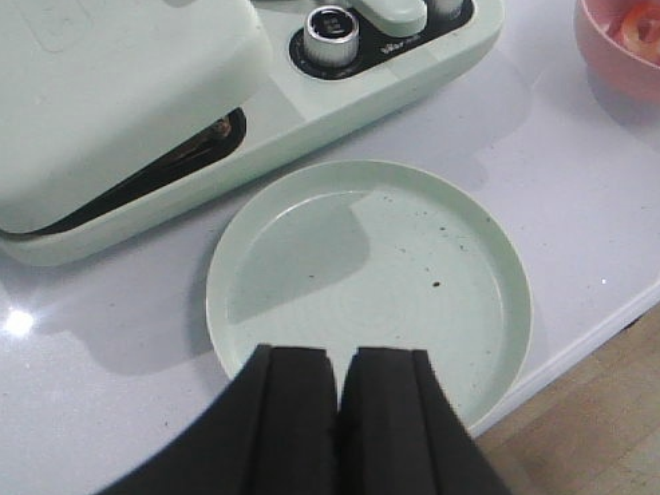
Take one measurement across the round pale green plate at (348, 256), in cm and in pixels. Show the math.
Actual size ≈ 18.4 cm
Edge pixels: (216, 248), (530, 318)
Apparent size = √((530 - 216)² + (318 - 248)²) = 322 px
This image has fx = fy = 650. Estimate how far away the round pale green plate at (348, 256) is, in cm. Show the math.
Distance from the camera = focal length × actual size / apparent size = 650 × 18.4 / 322 = 37.1 cm
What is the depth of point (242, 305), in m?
0.38
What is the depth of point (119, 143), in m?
0.31
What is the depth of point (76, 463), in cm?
33.7
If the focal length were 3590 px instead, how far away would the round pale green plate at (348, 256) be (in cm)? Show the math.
Distance from the camera = focal length × actual size / apparent size = 3590 × 18.4 / 322 = 205.1 cm
